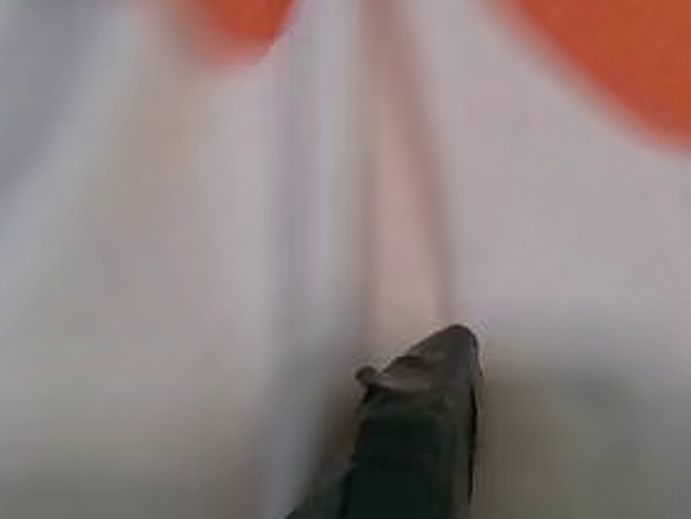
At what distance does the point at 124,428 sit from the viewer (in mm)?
100

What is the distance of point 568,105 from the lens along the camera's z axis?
0.407 ft

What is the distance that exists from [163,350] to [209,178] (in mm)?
20

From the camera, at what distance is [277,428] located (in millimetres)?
102

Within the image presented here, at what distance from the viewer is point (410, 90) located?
0.395 ft

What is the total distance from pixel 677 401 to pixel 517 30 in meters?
0.052

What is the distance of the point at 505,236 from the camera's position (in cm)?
11.6

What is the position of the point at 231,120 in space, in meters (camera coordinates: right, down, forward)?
(-0.012, -0.016, 0.115)

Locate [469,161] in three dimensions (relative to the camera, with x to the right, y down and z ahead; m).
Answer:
(0.015, -0.012, 0.119)

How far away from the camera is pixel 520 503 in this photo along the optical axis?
0.102 metres

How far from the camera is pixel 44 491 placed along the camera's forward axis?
95 millimetres

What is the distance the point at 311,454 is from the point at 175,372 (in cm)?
1.6

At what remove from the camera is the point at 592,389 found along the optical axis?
10.9 centimetres

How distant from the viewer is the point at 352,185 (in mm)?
114

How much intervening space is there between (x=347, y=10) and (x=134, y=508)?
0.207 feet

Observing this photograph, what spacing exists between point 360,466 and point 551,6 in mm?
76

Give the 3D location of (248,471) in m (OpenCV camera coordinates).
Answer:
(-0.009, 0.021, 0.100)
